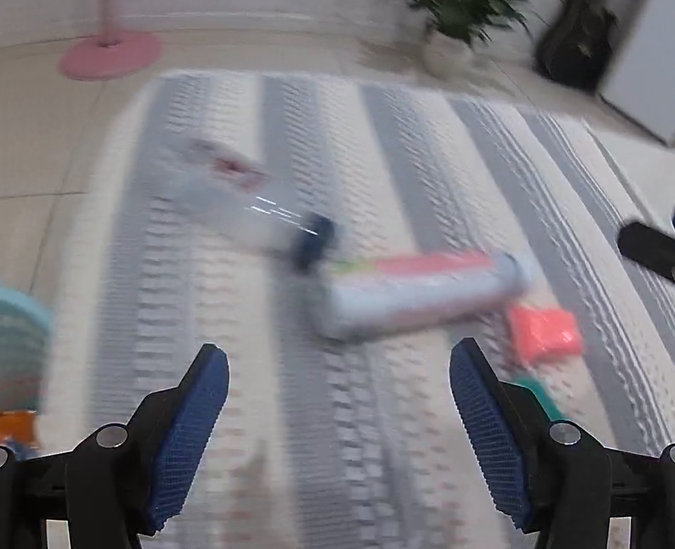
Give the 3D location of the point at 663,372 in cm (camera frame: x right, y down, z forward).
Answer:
(30.8, 10.0, 32.0)

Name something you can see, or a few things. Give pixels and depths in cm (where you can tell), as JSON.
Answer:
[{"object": "long pink-and-white tube", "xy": [418, 293], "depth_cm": 27.1}, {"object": "striped rug", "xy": [411, 142], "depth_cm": 44.6}, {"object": "clear plastic bottle", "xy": [241, 206]}]

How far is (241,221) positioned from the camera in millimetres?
301

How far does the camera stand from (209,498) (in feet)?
0.690

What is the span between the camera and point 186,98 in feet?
1.376

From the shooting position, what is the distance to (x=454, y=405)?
27.3 centimetres

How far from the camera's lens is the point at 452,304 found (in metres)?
0.285

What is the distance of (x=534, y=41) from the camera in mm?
1669

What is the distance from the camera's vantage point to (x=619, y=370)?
1.027ft

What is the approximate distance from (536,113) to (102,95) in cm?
112.1

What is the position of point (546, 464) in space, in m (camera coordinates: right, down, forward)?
(0.039, 0.037, 0.070)

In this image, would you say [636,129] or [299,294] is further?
[636,129]

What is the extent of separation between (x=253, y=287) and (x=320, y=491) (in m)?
0.146

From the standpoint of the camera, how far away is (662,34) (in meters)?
1.308

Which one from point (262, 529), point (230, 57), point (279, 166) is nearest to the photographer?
point (262, 529)

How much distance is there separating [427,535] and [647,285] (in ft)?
1.191

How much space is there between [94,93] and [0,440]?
105.0cm

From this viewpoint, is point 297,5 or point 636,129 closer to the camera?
point 297,5
